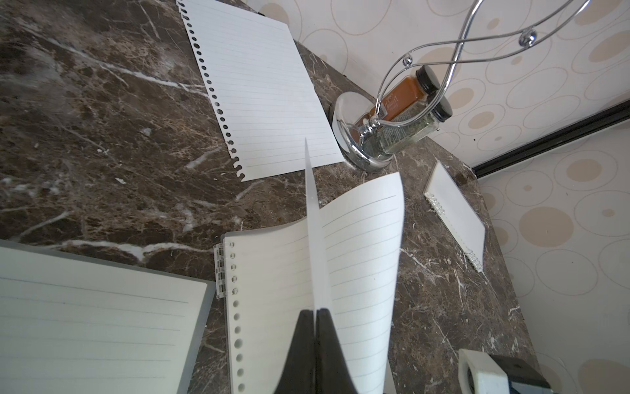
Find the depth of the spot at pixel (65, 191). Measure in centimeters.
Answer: Seen from the camera, the spot at pixel (65, 191) lies at a depth of 16 cm.
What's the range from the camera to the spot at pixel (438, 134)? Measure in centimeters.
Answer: Seen from the camera, the spot at pixel (438, 134) lies at a depth of 64 cm.
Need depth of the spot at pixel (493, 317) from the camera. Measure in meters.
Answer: From the viewpoint of this photo, the spot at pixel (493, 317) is 0.45 m away.
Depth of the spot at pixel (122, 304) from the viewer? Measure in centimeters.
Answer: The spot at pixel (122, 304) is at a depth of 15 cm.
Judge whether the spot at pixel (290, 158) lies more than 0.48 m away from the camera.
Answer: No
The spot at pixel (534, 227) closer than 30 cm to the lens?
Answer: No
